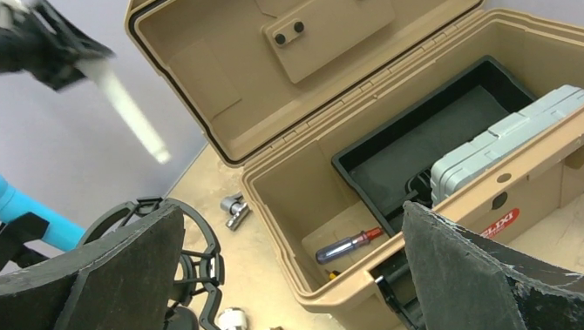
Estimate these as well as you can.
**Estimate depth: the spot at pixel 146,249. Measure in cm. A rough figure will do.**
Roughly 11 cm.

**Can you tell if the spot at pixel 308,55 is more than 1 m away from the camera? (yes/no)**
No.

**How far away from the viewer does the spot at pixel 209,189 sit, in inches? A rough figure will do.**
I'd say 32 in.

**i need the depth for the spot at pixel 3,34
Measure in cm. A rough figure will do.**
The depth is 48 cm.

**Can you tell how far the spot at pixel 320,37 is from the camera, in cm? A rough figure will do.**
It's 50 cm away.

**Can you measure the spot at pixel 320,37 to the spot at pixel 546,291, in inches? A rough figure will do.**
Around 19 in, point to point.

